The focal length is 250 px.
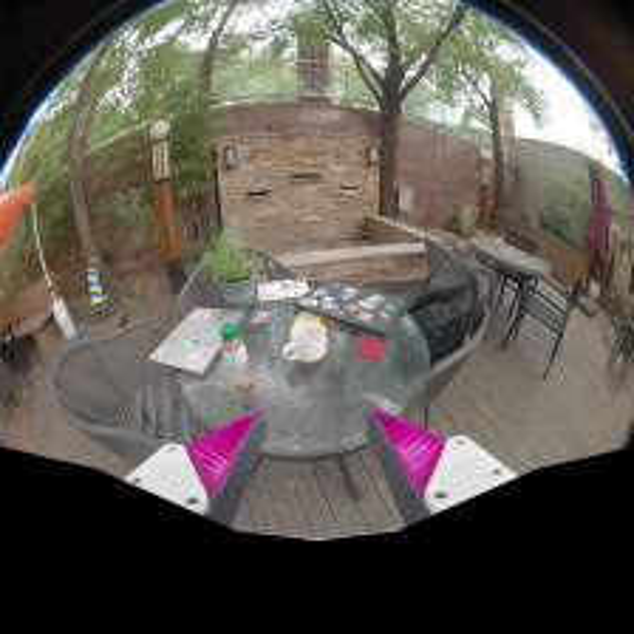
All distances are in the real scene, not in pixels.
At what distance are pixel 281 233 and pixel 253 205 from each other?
0.67 metres

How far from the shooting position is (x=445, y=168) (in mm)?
4191

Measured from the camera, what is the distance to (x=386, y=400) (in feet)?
1.73

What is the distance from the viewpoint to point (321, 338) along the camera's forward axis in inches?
24.59

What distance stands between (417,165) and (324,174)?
6.802 feet

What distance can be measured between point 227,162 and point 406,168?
3.26 meters

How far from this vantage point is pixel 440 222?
487.8cm

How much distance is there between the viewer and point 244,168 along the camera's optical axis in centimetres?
305.9

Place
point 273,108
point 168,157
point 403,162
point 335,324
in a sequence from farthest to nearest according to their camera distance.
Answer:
point 403,162, point 273,108, point 168,157, point 335,324

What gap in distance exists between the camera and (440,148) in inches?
153.28

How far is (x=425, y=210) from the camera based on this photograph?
459.6cm

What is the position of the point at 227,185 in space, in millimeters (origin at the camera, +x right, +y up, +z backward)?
(-1310, 1914, -3095)

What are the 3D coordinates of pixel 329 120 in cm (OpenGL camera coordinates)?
(20.1, 317.5, -306.7)

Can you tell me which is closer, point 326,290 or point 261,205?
point 326,290

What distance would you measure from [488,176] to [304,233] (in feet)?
13.56

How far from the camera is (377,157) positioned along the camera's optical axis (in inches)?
145.57

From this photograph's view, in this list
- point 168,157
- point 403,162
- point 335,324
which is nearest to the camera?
point 335,324

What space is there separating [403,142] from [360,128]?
962 mm

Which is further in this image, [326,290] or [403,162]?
[403,162]

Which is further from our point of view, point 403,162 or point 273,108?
point 403,162

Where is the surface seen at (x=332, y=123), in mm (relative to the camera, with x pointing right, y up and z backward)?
(248, 3142, -3109)

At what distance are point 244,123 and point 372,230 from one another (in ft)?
9.28

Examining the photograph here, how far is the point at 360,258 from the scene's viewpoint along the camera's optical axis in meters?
2.80
